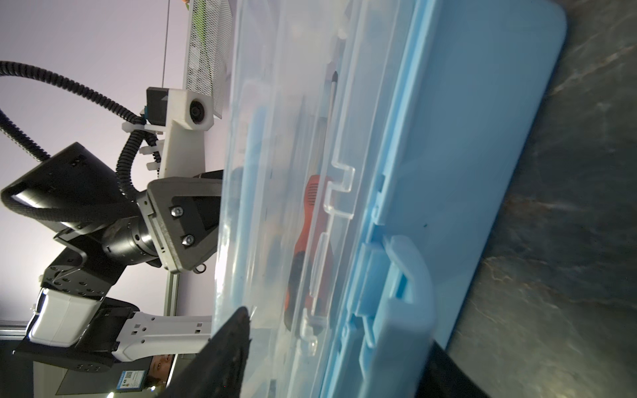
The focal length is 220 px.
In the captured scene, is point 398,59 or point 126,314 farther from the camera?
point 126,314

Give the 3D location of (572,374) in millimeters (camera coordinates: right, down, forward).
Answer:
(92, 61, 81)

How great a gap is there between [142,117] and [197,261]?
117mm

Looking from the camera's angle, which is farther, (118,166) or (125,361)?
(125,361)

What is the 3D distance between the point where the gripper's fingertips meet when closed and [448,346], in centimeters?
9.2

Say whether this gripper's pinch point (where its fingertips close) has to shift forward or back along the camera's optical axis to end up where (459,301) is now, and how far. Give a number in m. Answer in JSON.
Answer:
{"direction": "forward", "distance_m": 0.026}

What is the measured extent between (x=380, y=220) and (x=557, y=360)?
0.275ft

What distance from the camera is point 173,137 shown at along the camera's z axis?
18.6cm

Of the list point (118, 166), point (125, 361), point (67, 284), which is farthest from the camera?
point (125, 361)

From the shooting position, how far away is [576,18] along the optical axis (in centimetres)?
9.0

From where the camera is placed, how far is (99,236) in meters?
0.21

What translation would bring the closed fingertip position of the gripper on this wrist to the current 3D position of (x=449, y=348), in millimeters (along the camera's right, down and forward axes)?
(77, 35, 37)

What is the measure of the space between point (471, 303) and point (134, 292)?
33.63 inches

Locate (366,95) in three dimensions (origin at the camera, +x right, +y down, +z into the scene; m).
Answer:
(0.017, -0.032, 0.078)

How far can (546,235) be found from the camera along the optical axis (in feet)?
0.30

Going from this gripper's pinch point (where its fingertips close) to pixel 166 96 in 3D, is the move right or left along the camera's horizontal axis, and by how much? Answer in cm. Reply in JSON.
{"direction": "left", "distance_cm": 12.3}

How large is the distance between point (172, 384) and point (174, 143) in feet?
0.57

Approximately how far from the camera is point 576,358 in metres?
0.08

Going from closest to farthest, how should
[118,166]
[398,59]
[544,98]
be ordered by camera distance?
[398,59]
[544,98]
[118,166]

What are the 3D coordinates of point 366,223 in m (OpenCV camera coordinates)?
(0.019, 0.010, 0.087)

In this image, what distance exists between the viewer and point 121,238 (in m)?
0.20

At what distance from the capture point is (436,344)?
7.3 cm

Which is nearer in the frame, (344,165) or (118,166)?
(344,165)

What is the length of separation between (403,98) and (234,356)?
0.10 m

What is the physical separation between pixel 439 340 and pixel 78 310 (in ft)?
1.18

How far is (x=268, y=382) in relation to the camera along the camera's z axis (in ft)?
0.35

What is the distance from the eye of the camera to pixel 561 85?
93mm
